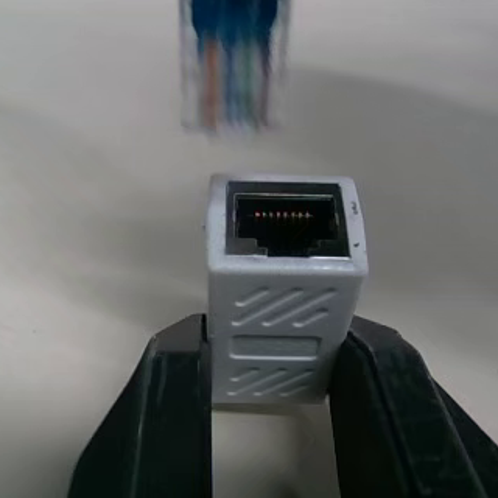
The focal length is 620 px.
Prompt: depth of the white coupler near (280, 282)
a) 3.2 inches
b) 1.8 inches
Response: a

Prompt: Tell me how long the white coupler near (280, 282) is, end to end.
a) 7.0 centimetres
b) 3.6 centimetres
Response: b

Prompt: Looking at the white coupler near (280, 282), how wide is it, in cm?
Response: 2.0 centimetres

